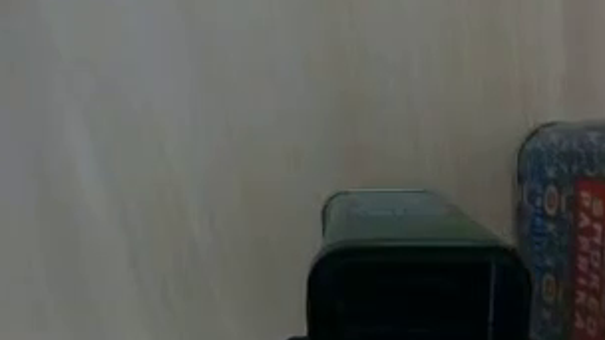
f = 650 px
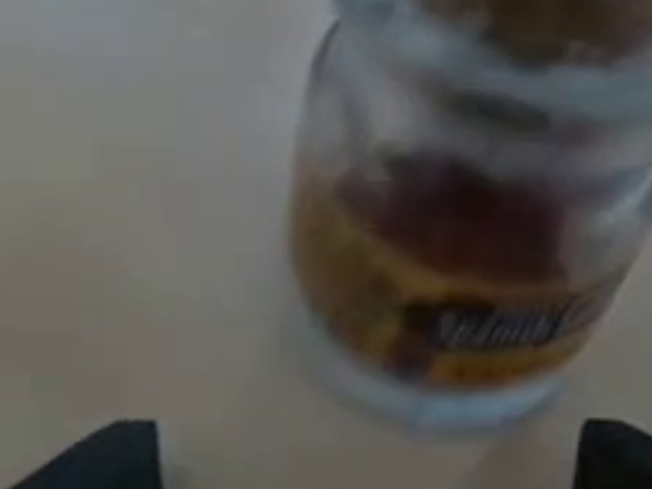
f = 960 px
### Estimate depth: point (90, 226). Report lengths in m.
0.136

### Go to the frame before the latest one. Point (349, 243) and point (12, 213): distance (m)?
0.285

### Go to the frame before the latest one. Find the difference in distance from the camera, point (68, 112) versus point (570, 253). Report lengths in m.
0.183

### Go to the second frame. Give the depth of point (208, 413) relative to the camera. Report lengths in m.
0.121

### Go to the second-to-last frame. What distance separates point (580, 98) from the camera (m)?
0.183

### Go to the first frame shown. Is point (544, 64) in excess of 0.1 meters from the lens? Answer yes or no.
Yes.

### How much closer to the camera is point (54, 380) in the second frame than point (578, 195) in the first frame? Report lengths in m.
0.025

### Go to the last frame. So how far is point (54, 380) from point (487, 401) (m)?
0.054

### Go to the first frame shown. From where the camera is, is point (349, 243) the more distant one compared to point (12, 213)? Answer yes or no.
No.

